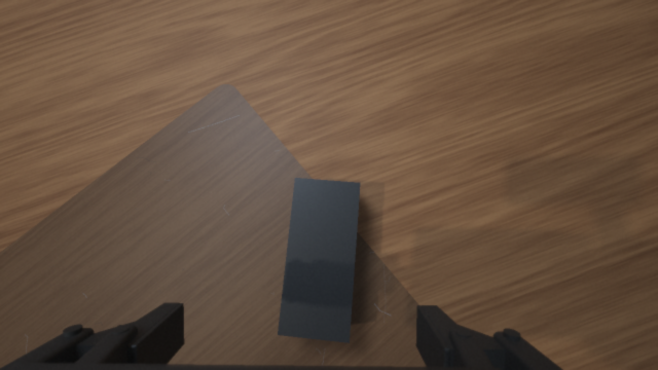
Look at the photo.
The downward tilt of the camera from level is 79 degrees.
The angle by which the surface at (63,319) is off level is 0 degrees.
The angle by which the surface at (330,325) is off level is 0 degrees.
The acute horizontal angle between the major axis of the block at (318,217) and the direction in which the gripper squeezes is 85 degrees.
